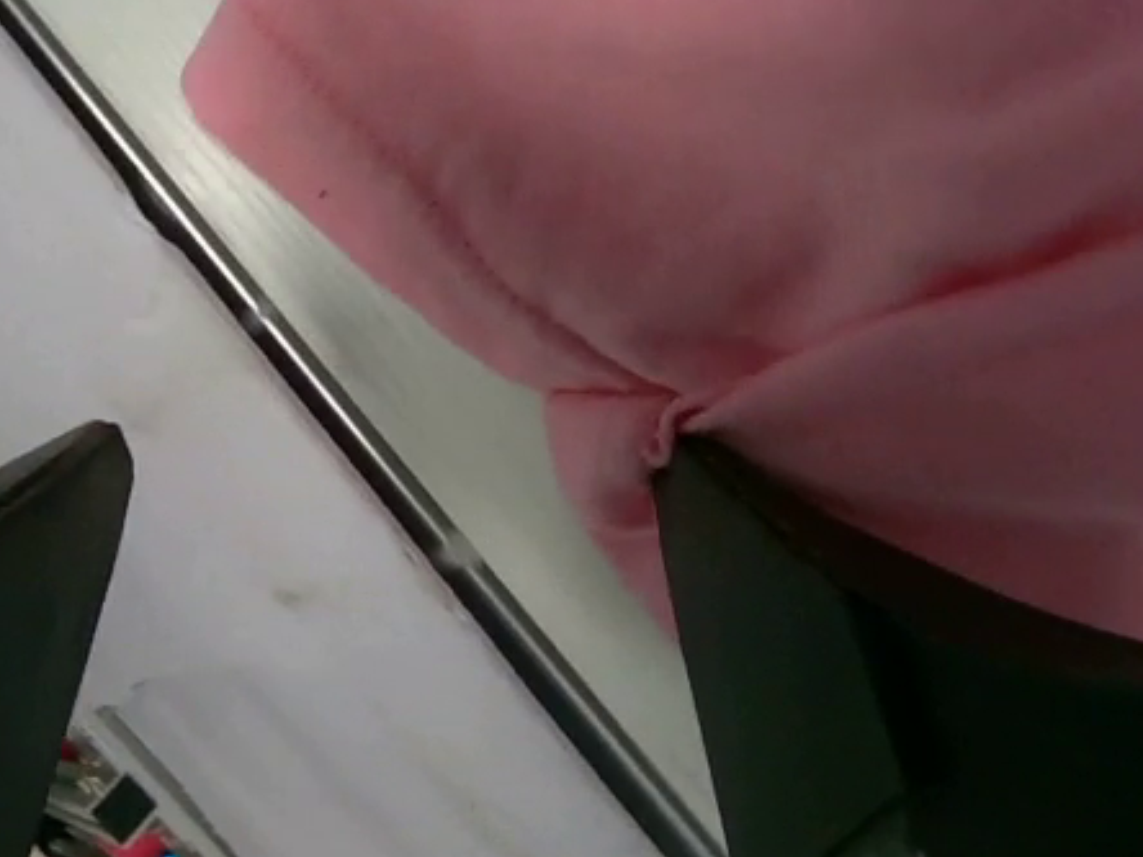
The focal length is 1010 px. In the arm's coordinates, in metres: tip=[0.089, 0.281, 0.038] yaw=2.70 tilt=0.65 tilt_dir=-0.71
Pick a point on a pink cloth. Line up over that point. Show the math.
Pink cloth: at (768, 63)
Going straight down, the gripper lands at: (474, 360)
Gap right in the picture ≈ 0.034 m
Gap up in the picture ≈ 0.061 m
Picture right, in the arm's axes = (cos(yaw), sin(yaw)) = (cos(2.70), sin(2.70)) = (-0.904, 0.427)
Picture up, in the arm's axes = (-sin(yaw), cos(yaw)) = (-0.427, -0.904)
Move = gap right × picture right + gap up × picture up = 0.034 × (-0.904, 0.427) + 0.061 × (-0.427, -0.904) = (-0.057, -0.041) m
Target = tip + move = (0.089, 0.281) + (-0.057, -0.041) = (0.032, 0.240) m
Length of the move = √((-0.057)² + (-0.041)²) = 0.070 m
Lined up already (within 0.02 m)? 0.070 ≥ 0.02, so no
